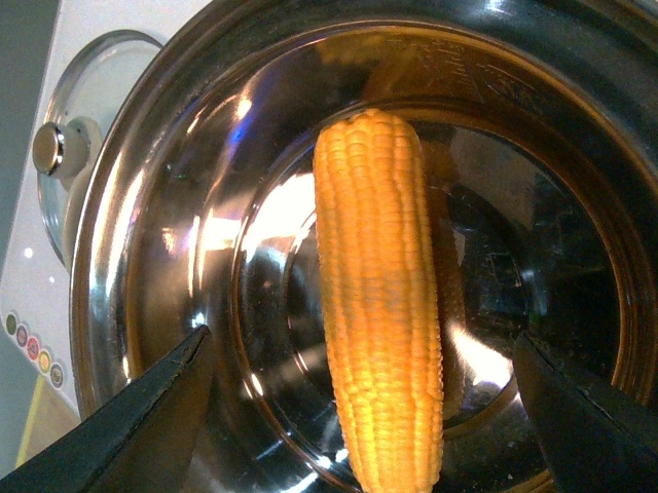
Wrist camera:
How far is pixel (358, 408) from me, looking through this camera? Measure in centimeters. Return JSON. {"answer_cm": 16.0}
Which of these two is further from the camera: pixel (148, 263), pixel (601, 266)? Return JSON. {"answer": "pixel (148, 263)"}
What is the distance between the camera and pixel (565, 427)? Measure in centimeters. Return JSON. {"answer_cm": 8.3}
